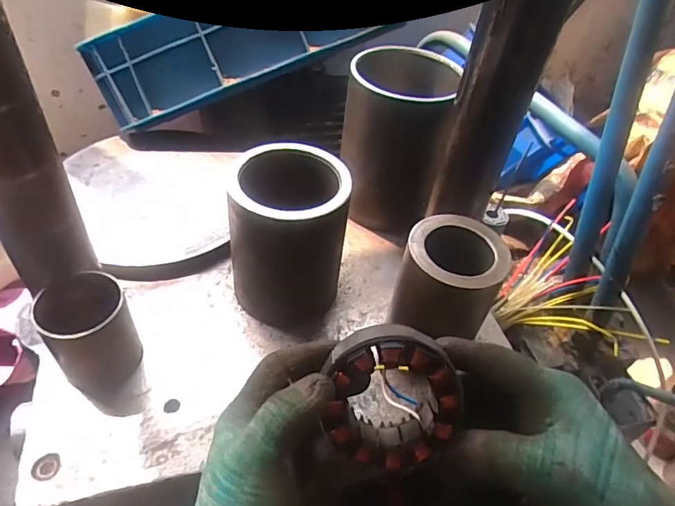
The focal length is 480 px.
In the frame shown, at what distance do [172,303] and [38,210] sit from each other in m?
0.165

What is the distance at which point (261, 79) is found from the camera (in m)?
0.641

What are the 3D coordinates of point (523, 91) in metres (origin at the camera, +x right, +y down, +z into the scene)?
(0.159, -0.138, 0.410)

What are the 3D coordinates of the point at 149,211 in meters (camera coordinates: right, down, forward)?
(-0.228, -0.050, 0.579)

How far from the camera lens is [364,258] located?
0.580 m

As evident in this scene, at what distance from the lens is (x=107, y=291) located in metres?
0.405

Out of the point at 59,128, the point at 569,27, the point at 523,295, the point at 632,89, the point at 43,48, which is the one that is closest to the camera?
the point at 632,89

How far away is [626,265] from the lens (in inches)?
21.24

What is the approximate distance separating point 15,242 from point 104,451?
0.608ft

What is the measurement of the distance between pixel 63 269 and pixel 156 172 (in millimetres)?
244

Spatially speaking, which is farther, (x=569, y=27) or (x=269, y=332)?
(x=569, y=27)

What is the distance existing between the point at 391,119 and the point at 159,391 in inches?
14.58

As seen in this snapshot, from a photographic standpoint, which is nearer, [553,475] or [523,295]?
[553,475]

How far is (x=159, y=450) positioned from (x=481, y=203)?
1.248ft

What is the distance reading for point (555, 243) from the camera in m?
0.630

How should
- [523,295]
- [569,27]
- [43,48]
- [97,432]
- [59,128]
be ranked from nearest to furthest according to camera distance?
[97,432] < [523,295] < [43,48] < [59,128] < [569,27]

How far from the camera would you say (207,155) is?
63.8 centimetres

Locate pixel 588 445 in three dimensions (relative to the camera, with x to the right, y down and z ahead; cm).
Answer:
(13.5, 10.4, 25.7)

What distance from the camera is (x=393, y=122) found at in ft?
1.773

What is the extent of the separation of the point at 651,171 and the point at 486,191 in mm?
161

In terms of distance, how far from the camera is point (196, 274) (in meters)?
0.535

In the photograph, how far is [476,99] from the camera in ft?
1.377

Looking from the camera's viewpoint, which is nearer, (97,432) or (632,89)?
(97,432)
